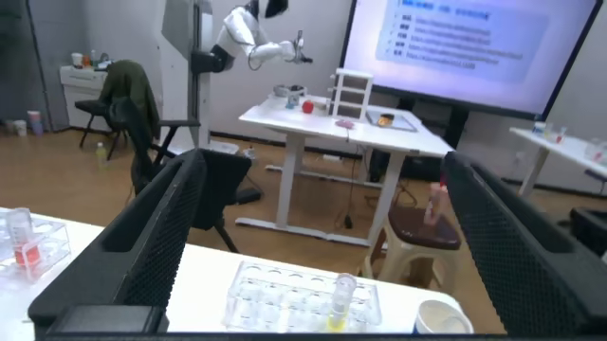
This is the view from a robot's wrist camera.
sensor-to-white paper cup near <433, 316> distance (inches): 18.0
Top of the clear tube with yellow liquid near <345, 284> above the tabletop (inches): 4.7
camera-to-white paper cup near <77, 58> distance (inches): 114.6
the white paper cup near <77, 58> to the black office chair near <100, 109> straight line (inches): 32.3
